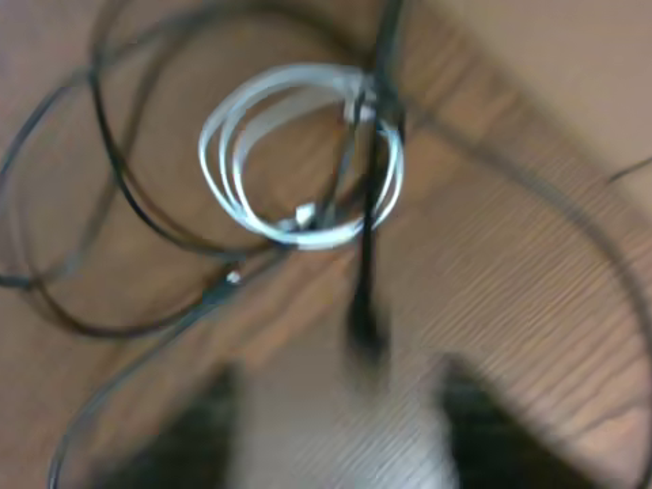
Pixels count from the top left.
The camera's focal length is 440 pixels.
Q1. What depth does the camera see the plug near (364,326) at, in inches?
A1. 11.2

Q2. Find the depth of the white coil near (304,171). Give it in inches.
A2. 11.7

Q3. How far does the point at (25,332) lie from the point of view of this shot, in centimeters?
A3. 29.8

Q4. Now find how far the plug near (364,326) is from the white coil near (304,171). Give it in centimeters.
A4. 10.9

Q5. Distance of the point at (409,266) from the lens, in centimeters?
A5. 28.6

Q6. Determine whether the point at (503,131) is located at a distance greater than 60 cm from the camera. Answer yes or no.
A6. No.

